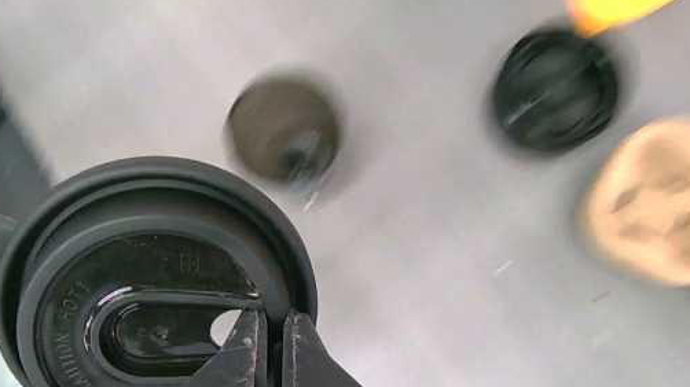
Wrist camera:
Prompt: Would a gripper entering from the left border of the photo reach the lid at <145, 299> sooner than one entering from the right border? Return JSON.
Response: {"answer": "yes"}

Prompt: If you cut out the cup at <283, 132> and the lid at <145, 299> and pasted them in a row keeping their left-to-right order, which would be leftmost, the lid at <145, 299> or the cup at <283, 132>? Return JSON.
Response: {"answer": "the lid"}

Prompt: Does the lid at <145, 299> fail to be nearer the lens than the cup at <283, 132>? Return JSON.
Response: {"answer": "no"}

